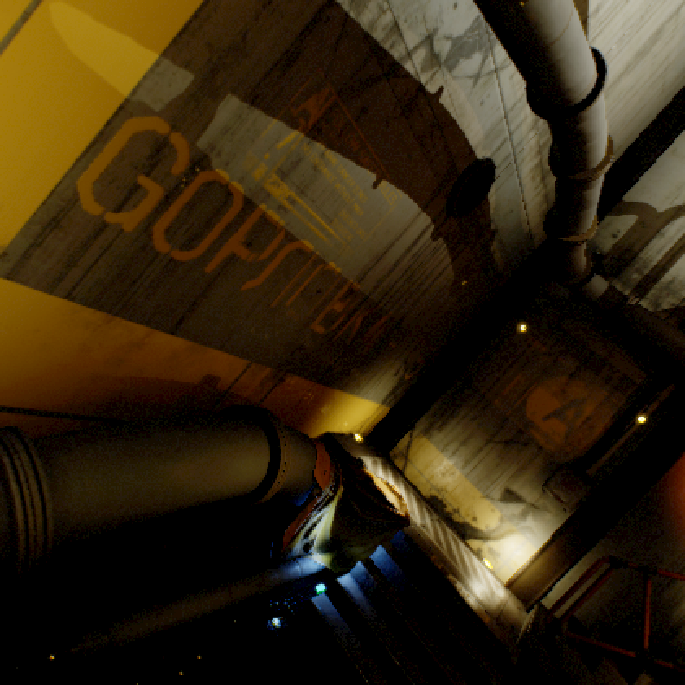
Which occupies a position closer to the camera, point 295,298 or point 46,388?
point 46,388

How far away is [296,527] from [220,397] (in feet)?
5.99

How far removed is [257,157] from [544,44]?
2172mm

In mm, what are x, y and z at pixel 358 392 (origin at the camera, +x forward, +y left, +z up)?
(8662, -257, -812)

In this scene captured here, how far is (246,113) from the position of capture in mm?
3634

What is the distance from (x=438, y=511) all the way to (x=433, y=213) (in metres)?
5.82

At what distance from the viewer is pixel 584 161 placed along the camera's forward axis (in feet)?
17.6

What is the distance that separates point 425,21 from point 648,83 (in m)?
6.06

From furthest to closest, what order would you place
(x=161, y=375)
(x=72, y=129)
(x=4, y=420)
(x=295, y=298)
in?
1. (x=295, y=298)
2. (x=161, y=375)
3. (x=4, y=420)
4. (x=72, y=129)

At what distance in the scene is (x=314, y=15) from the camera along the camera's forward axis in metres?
3.47

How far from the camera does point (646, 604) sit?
6842mm

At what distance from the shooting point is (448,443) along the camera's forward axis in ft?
32.8

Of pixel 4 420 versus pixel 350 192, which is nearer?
pixel 4 420

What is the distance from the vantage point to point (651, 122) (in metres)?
9.53

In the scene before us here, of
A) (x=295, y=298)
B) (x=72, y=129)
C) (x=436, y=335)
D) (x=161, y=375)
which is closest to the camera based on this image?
(x=72, y=129)

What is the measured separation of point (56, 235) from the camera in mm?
3300

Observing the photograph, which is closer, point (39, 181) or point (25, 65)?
point (25, 65)

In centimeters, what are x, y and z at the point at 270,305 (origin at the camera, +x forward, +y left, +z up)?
(540, 75, 40)

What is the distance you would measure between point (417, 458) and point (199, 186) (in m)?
7.63

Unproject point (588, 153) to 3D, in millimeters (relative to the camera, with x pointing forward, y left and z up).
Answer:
(5212, -2479, 1916)

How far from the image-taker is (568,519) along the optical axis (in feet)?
28.9

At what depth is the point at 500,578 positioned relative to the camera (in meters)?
9.22

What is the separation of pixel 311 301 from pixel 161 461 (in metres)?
2.62
